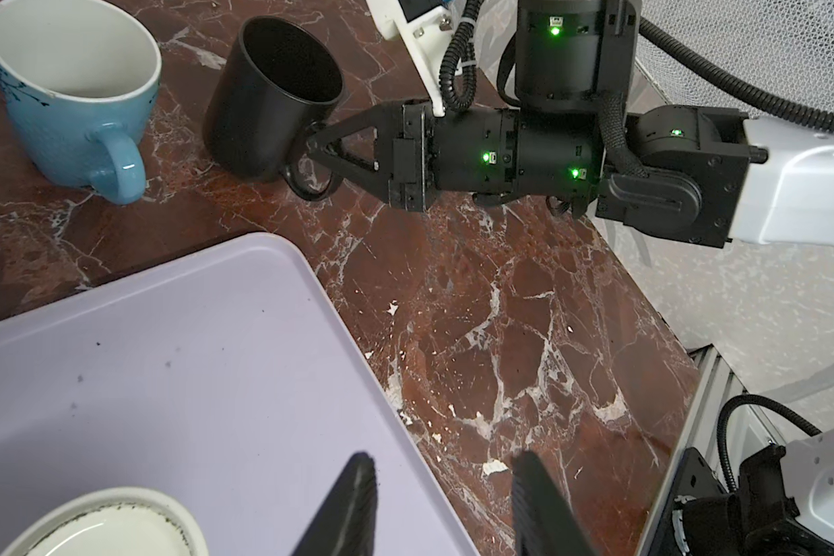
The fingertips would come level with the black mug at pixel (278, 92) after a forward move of 26.1 centimetres.
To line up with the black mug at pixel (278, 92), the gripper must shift left.
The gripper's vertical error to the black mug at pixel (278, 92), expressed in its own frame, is 1.9 centimetres up.
